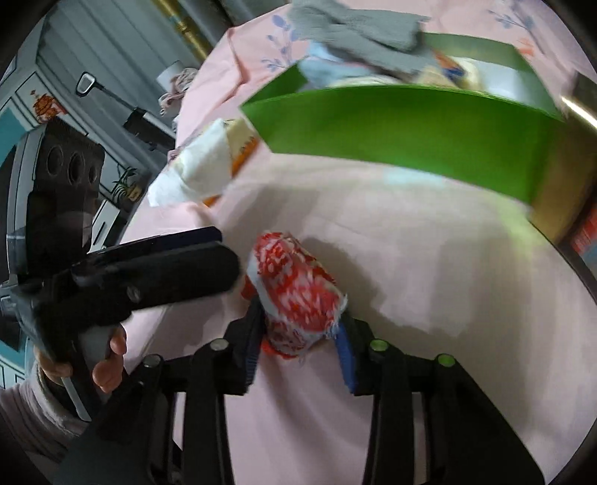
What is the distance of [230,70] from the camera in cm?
48.3

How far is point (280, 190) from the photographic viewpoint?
207 millimetres

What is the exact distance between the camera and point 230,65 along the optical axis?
1.559ft

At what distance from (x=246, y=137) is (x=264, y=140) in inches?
1.89

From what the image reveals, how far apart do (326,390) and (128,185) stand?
249.2 centimetres

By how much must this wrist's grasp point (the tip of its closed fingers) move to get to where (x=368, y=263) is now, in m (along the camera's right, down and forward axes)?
(0.039, -0.025, 0.003)

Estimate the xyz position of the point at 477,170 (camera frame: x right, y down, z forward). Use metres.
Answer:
(0.121, -0.050, 0.115)

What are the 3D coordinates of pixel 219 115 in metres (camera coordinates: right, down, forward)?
(-0.188, -0.300, 0.452)

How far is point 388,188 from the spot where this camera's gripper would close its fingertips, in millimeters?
103

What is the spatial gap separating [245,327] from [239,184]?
199 millimetres

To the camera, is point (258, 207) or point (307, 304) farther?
point (258, 207)

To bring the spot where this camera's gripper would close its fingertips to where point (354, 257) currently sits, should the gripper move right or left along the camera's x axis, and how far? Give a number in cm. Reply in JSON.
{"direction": "right", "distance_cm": 3.3}

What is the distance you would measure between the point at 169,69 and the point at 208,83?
581 mm

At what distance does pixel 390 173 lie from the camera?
160mm

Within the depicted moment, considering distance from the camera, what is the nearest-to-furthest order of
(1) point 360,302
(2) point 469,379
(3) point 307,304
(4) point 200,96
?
1. (2) point 469,379
2. (3) point 307,304
3. (1) point 360,302
4. (4) point 200,96

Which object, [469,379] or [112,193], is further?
[112,193]

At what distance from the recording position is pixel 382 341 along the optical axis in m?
0.08

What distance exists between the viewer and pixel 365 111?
0.447ft

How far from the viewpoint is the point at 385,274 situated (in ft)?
0.41

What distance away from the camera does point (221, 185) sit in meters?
0.26

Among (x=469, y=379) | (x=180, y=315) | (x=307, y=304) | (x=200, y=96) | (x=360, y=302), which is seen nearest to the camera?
(x=469, y=379)

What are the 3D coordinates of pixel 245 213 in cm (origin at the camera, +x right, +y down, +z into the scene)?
(-5.2, -2.9, 21.3)

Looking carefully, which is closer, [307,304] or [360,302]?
[307,304]

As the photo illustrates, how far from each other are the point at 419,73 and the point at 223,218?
224 millimetres

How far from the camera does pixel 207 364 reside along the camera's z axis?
64 mm

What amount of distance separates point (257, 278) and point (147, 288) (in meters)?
0.05

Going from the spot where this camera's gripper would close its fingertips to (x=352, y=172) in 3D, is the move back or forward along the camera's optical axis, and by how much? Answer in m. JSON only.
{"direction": "forward", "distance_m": 0.050}
